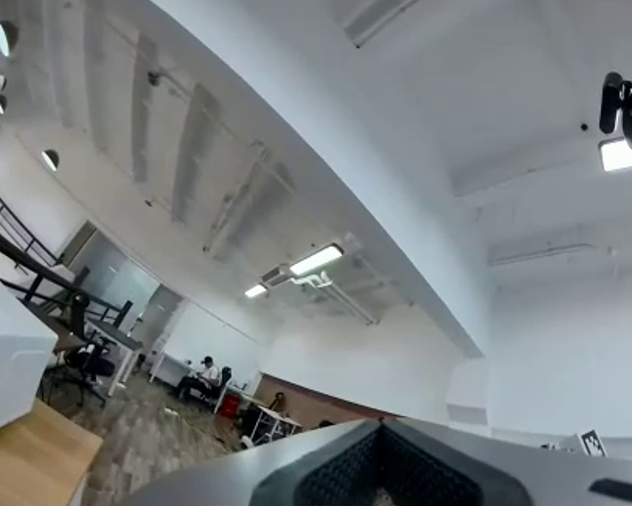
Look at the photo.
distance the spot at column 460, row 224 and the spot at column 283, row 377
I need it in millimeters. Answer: 4722 millimeters
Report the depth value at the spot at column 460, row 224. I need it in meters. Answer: 1.952 meters
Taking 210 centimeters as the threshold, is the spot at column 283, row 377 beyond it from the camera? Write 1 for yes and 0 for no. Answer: 1
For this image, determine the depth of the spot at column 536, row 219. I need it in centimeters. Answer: 169.8 centimeters
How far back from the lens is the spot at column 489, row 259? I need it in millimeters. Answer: 2154 millimeters
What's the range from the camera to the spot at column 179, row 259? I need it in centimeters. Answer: 593.7 centimeters
